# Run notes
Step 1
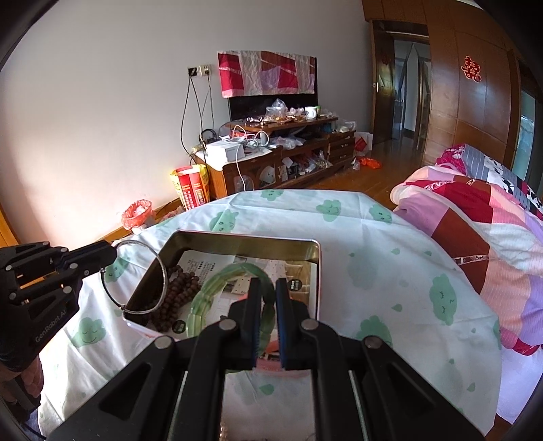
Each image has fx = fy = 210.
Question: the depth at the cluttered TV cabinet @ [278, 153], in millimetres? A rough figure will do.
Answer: 1322

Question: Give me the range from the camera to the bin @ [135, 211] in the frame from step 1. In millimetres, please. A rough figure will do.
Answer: 1213

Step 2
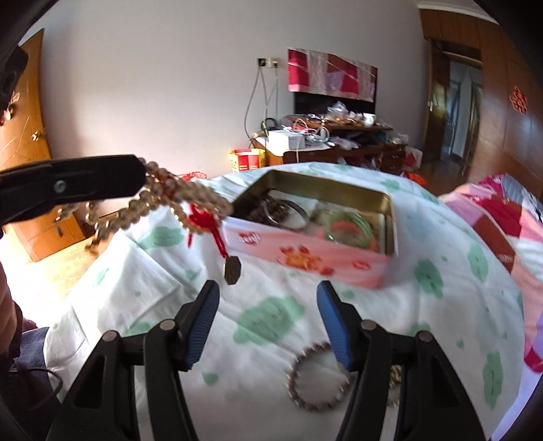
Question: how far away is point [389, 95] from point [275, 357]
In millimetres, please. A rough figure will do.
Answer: 2525

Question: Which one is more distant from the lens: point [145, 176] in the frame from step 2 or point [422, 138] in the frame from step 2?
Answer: point [422, 138] in the frame from step 2

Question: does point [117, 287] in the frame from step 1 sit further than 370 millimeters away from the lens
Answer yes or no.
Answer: No.

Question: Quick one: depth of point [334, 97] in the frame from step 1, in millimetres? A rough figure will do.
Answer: 1844

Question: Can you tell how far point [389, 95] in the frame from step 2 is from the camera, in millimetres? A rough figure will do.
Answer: 1591

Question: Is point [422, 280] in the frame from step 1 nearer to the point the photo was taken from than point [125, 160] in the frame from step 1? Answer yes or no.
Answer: Yes.

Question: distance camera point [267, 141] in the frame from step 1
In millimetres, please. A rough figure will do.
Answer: 1215

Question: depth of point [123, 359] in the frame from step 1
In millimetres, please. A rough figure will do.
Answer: 163

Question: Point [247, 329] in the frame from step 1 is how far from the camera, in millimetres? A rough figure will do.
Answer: 75

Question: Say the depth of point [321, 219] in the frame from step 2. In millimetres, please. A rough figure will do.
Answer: 295

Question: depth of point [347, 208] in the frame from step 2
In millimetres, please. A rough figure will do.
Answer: 314

